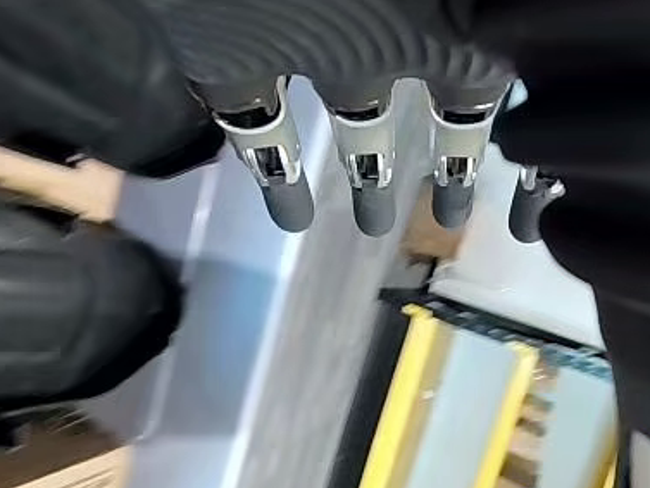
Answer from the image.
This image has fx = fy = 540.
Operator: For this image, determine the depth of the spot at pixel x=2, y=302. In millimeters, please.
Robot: approx. 366 mm
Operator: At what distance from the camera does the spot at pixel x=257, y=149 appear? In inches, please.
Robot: approx. 6.0 in
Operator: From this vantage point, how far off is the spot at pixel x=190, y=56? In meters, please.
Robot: approx. 0.104 m
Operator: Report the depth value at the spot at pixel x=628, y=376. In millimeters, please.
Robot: approx. 60 mm
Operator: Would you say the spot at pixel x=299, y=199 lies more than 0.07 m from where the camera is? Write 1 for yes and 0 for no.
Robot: 1
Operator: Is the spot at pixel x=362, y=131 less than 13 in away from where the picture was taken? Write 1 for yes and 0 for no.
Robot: 1
